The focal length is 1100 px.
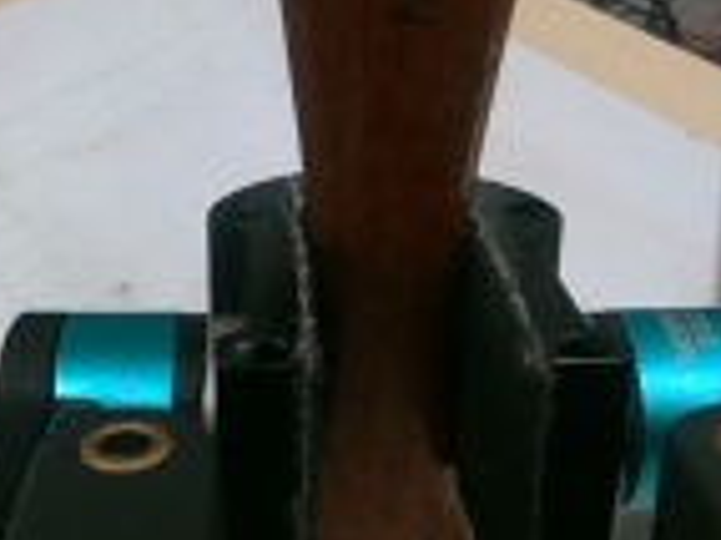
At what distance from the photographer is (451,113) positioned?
3.27 inches

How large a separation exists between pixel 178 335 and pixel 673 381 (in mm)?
37

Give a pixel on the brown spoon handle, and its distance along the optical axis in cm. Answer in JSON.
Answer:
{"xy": [405, 7], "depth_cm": 7.6}

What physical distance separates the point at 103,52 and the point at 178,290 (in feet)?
0.736

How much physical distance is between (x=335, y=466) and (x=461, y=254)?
0.024 meters

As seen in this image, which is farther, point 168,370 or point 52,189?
point 52,189

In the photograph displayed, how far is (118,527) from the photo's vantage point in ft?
0.197

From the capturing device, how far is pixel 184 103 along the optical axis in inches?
22.71

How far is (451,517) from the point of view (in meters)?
0.107

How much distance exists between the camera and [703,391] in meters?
0.082

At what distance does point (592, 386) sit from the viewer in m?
0.078

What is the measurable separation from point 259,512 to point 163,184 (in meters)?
0.459

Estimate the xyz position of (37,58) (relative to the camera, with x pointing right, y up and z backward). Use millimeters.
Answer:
(-192, 126, -634)

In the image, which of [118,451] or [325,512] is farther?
[325,512]

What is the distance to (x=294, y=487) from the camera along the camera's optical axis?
0.078m

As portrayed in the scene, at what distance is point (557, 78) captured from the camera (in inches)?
21.73

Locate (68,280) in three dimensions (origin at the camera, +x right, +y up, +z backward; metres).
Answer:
(-0.131, -0.004, -0.481)
